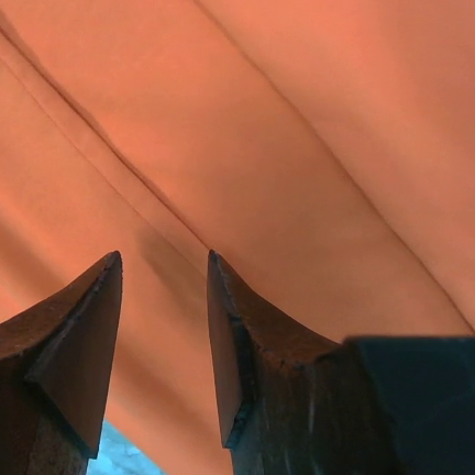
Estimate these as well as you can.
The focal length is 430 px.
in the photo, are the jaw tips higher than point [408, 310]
Yes
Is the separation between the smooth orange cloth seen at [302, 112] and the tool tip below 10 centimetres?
Yes
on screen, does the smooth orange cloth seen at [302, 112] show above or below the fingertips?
Above
